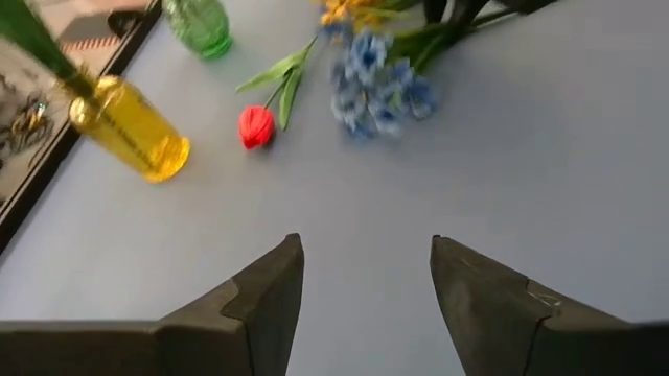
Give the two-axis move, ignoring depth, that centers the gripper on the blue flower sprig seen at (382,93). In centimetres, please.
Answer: Right by 2.9 centimeters; up by 3.4 centimeters.
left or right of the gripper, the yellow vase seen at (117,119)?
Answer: Left.
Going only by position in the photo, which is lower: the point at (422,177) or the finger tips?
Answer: The finger tips.
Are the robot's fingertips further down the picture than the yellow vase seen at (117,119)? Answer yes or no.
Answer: Yes.
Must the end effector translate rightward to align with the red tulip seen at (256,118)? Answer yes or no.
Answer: No.
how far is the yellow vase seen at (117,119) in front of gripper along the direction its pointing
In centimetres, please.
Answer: 21.2 centimeters.
